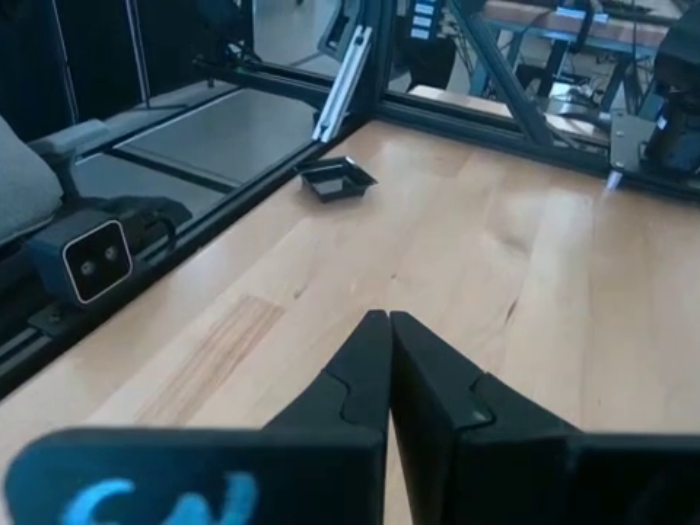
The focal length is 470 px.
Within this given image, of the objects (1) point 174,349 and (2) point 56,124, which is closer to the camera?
(1) point 174,349

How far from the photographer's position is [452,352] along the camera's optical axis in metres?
0.083

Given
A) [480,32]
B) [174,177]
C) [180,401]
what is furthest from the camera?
[174,177]

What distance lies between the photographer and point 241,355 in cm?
27.8

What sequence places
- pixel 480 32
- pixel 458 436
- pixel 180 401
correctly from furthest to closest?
pixel 480 32
pixel 180 401
pixel 458 436

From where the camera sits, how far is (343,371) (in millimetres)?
75

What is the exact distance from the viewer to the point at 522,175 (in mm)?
517

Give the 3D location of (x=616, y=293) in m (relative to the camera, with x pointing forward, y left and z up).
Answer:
(0.366, -0.205, -0.024)

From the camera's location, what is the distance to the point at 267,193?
17.34 inches

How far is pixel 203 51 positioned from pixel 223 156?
1494 millimetres

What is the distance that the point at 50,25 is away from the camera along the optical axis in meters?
1.964

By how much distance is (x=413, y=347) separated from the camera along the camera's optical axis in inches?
3.40

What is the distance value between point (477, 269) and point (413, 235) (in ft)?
0.202

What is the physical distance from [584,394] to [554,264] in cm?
13.4

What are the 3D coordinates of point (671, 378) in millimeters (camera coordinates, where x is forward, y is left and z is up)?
(300, -203, -73)

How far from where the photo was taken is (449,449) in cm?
6.6

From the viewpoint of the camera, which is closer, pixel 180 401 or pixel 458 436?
pixel 458 436

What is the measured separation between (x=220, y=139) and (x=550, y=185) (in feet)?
6.729

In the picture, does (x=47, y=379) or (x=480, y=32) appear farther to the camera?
(x=480, y=32)

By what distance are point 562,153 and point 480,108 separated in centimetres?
12.2

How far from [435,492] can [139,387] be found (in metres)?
0.222

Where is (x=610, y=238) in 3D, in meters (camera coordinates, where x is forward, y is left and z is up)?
(0.430, -0.235, 0.022)

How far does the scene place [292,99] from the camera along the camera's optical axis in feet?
2.111
